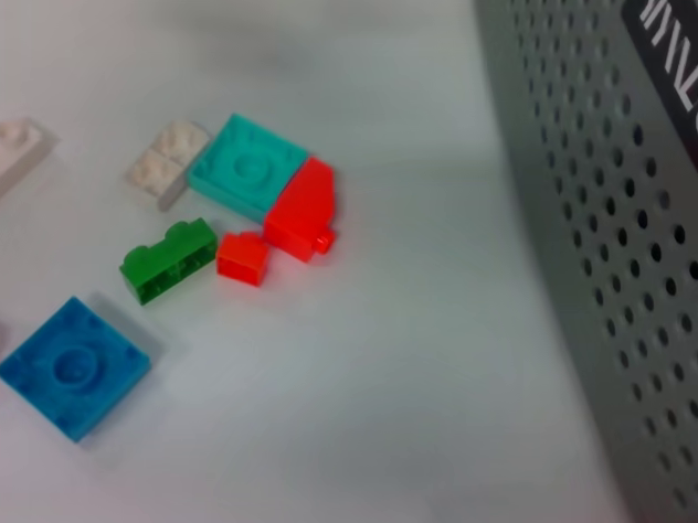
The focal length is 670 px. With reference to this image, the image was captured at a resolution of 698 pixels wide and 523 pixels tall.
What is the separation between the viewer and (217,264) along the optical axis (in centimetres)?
22.5

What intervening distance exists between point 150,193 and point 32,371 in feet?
0.223

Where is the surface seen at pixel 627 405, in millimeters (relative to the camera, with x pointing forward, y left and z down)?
(199, -83, 43)

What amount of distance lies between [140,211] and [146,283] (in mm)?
33

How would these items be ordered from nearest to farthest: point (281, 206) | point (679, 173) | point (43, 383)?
point (679, 173) < point (43, 383) < point (281, 206)

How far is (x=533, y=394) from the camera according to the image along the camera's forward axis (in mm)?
228

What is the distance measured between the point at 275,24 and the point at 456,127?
8.7 centimetres

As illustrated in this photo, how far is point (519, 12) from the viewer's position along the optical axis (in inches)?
9.84

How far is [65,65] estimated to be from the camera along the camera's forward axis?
0.852 feet

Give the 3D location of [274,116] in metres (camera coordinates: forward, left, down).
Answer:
(0.263, 0.029, -0.057)

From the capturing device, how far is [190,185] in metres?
0.240

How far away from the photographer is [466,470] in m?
0.214

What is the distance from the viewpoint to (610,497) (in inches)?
8.50

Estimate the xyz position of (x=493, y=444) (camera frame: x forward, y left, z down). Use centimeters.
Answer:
(21.9, -4.7, 6.0)

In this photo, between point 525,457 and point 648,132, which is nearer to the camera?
point 648,132

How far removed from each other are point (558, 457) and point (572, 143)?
0.335 feet

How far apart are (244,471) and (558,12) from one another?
6.98 inches

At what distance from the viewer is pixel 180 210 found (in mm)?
240

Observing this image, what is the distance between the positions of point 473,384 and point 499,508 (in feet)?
0.130

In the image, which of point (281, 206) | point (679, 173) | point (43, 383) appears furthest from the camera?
point (281, 206)

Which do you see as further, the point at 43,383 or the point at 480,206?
the point at 480,206

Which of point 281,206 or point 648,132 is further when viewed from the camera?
point 281,206

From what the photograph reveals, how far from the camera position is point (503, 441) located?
0.220 metres
